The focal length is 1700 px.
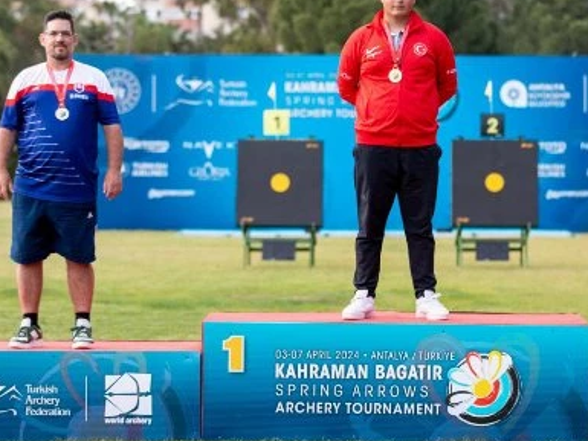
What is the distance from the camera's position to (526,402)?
6.23 meters

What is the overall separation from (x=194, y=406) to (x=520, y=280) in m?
9.51

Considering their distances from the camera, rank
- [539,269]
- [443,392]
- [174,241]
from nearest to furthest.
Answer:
1. [443,392]
2. [539,269]
3. [174,241]

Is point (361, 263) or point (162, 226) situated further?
point (162, 226)

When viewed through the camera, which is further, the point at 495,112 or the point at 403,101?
the point at 495,112

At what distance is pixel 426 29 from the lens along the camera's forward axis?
6650mm

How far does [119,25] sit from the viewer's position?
7411cm

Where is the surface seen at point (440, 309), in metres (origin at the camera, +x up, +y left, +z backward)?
(-0.34, -0.56, -6.50)

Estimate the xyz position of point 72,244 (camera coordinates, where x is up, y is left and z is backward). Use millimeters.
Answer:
(-95, 867, -6723)

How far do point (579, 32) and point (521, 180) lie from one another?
3378cm

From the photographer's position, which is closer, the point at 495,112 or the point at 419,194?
the point at 419,194

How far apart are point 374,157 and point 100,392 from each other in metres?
1.40

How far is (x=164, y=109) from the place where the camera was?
85.3 feet

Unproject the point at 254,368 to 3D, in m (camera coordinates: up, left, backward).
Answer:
(-0.54, 0.14, -6.22)

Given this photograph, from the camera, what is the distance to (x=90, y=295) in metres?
6.92

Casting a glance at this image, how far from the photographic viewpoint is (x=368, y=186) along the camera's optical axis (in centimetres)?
671

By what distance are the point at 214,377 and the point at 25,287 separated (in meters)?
0.99

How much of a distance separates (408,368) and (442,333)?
18 centimetres

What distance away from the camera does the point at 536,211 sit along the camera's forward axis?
63.0ft

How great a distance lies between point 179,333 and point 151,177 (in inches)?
625

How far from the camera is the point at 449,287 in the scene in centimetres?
1450

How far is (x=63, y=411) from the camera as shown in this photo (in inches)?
248

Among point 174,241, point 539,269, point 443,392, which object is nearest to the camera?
point 443,392
